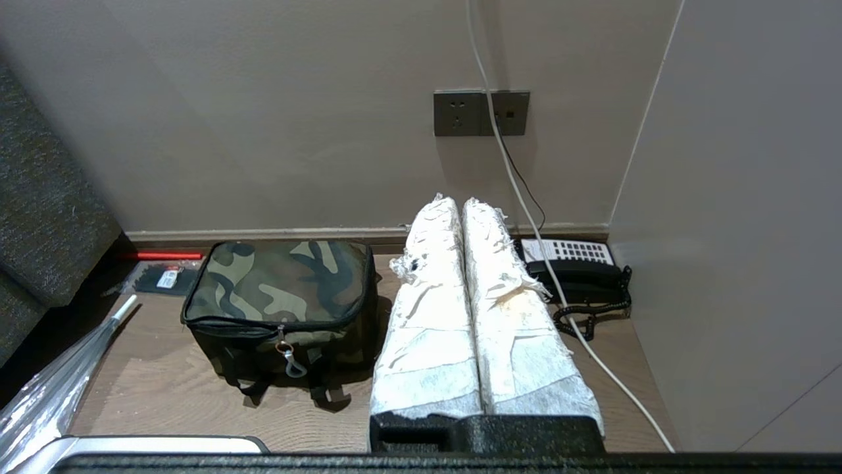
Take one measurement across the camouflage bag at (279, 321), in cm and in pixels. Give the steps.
Real span ≈ 24.9 cm
Edge pixels: (279, 241), (279, 376)
Apparent span = 376 - 241 = 135 px
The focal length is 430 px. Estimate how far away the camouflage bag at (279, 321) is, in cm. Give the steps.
Distance from the camera = focal length × real span / apparent span = 430 × 24.9 / 135 = 79.3 cm
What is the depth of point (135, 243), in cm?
104.7
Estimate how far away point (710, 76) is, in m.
0.600
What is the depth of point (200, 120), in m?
0.824
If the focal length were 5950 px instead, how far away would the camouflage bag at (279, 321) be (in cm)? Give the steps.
Distance from the camera = focal length × real span / apparent span = 5950 × 24.9 / 135 = 1097.4 cm
